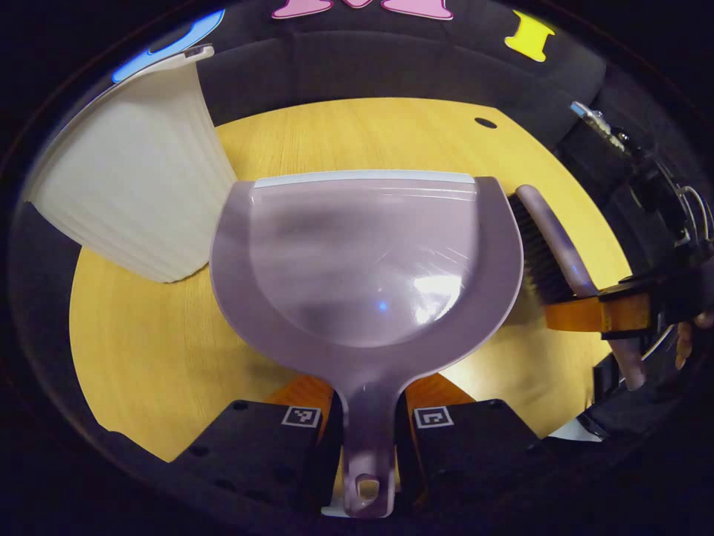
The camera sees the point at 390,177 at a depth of 0.15 metres.
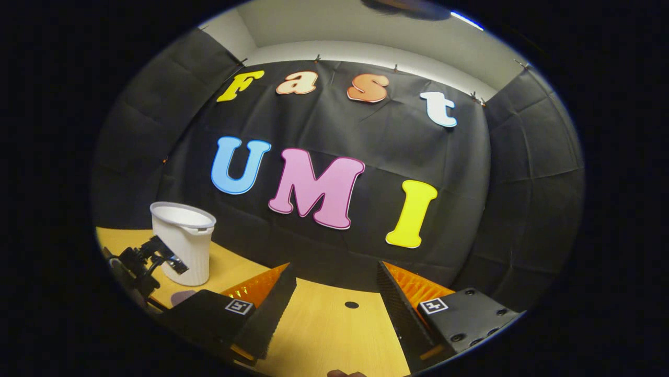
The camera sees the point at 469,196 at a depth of 0.56 metres.
